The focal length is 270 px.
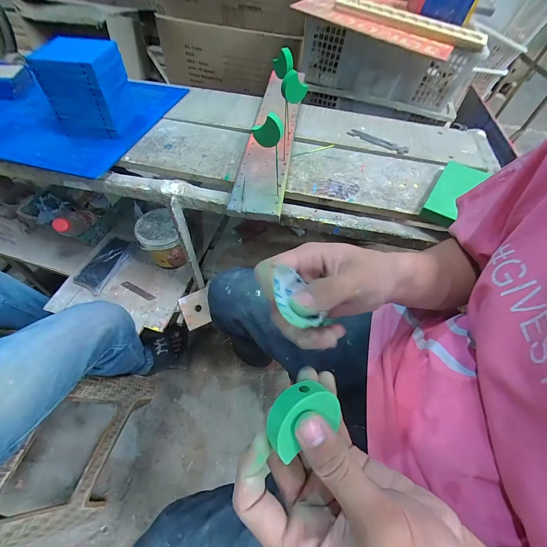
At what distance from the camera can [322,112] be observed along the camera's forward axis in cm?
70.6

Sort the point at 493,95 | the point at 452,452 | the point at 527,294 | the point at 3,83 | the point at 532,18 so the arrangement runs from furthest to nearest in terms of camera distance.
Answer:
the point at 493,95, the point at 532,18, the point at 3,83, the point at 452,452, the point at 527,294

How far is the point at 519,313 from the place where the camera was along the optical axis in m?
0.233

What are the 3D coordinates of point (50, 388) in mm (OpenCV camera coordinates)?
(-322, 166, 394)

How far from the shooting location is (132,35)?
1.176 meters

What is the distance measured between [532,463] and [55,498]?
1034mm

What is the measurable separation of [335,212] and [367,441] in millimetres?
358

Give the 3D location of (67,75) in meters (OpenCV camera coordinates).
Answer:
(-0.359, -0.346, 0.476)

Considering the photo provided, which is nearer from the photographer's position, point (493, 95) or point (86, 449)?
point (86, 449)

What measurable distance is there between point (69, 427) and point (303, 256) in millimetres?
1007

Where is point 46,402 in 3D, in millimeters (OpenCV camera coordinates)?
(-328, 187, 395)

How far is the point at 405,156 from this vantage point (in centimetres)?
58.0

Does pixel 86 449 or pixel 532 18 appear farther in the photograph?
pixel 532 18

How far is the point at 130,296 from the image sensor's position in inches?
28.95

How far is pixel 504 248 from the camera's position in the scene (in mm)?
252

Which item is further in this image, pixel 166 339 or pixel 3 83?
pixel 166 339

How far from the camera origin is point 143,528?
70.4 cm

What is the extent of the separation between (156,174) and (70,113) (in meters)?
0.202

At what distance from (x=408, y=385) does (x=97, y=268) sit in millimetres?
784

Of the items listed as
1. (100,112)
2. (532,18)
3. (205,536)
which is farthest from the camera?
(532,18)

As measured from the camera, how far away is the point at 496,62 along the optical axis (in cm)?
116.8

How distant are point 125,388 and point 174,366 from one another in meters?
0.227

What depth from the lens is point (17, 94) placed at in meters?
0.655
